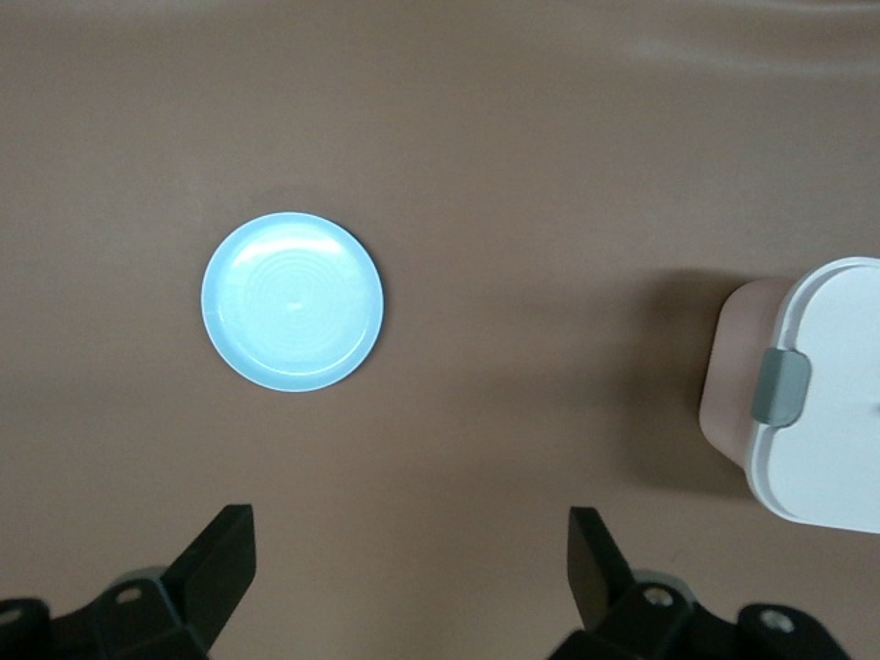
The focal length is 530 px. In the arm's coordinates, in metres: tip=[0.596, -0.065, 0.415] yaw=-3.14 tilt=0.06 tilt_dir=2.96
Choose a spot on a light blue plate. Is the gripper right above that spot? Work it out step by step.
Light blue plate: pixel (292, 288)
Where the gripper would land: (411, 355)
Offset right in the picture ≈ -0.124 m
Offset up in the picture ≈ 0.076 m
Picture right, in the arm's axes = (cos(yaw), sin(yaw)) = (cos(-3.14), sin(-3.14)) = (-1.000, -0.002)
Picture up, in the arm's axes = (-sin(yaw), cos(yaw)) = (0.002, -1.000)
Move = offset right × picture right + offset up × picture up = -0.124 × (-1.000, -0.002) + 0.076 × (0.002, -1.000) = (0.124, -0.076) m
Goal = tip + move = (0.596, -0.065) + (0.124, -0.076) = (0.720, -0.141) m
Distance to move = √(0.124² + (-0.076)²) = 0.145 m
Lined up (within 0.02 m)? 0.145 ≥ 0.02, so no
